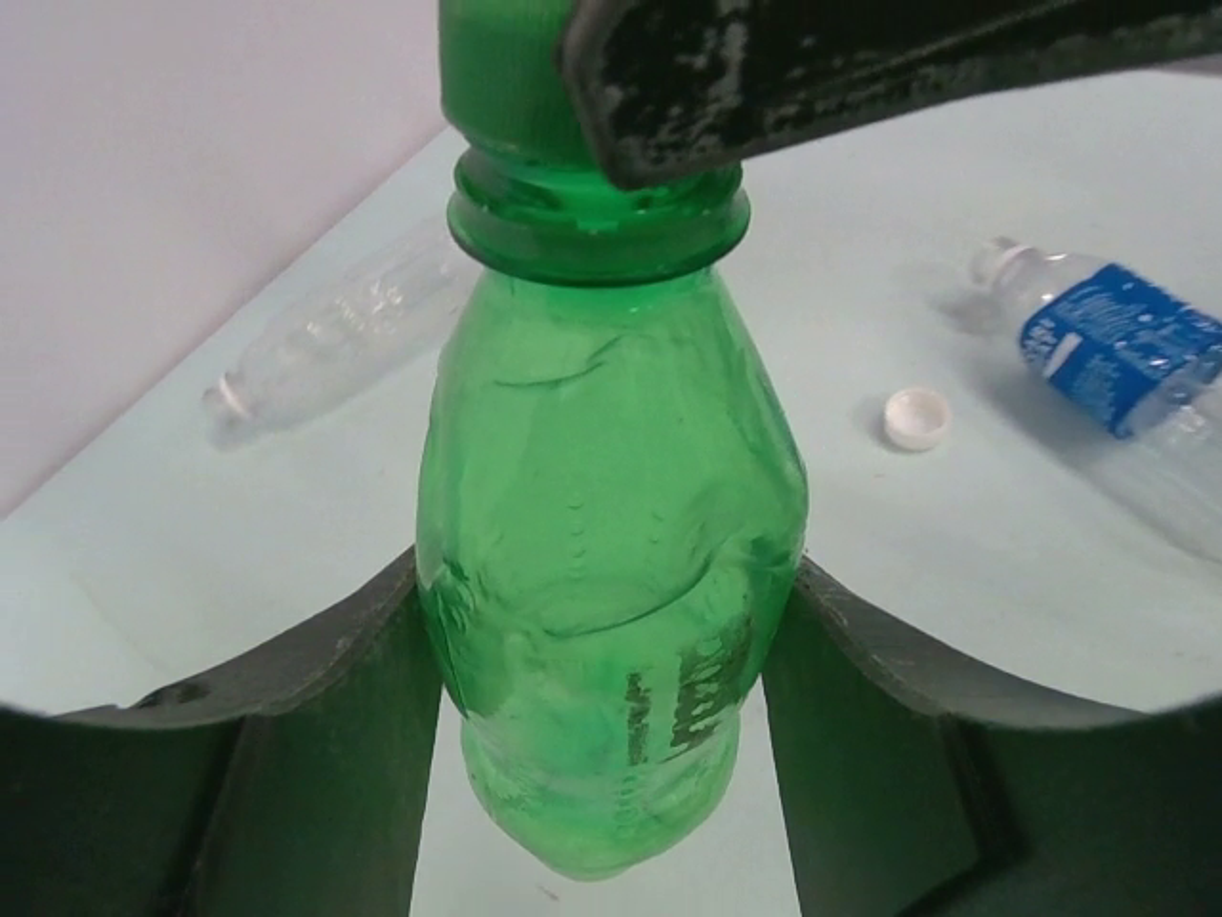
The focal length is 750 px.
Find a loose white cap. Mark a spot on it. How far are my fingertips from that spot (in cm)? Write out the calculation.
Where the fingertips would meet: pixel (608, 553), depth ~ 14.9 cm
Loose white cap: pixel (917, 419), depth ~ 38.6 cm
Ahead = object depth - fingertip depth = 38.6 - 14.9 = 23.7 cm
Right of the fingertips ~ 15.7 cm
Down from the fingertips ~ -4.1 cm
Straight-line distance = sqrt(ahead**2 + right**2 + down**2) = sqrt(23.7**2 + 15.7**2 + (-4.1)**2) = 28.7 cm
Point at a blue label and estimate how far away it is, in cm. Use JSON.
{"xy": [1127, 365], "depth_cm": 32.2}
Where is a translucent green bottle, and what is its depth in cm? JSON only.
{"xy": [611, 575], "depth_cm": 9.2}
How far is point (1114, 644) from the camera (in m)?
0.309
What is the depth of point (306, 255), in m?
0.606
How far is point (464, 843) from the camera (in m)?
0.322
